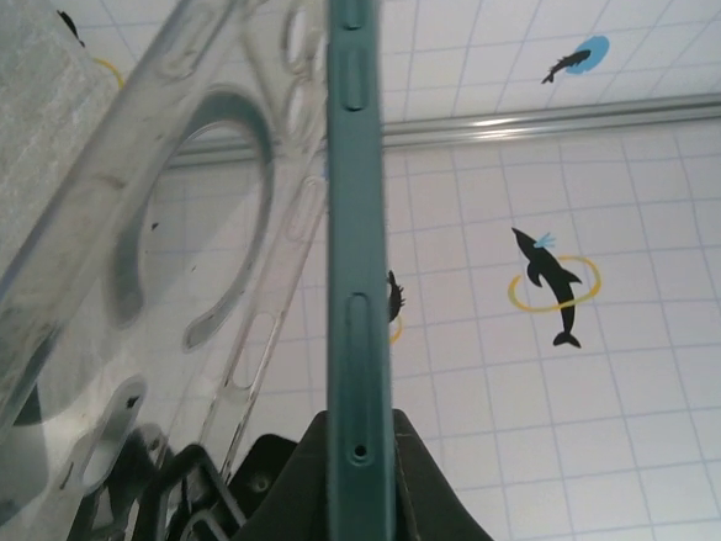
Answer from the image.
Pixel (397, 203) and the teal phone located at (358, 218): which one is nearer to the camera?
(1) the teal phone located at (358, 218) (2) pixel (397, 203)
(1)
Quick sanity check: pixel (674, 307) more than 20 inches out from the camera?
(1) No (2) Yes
(2)
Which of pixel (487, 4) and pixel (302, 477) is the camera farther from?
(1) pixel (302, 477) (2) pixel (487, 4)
(2)
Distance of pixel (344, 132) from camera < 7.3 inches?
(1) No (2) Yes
(2)
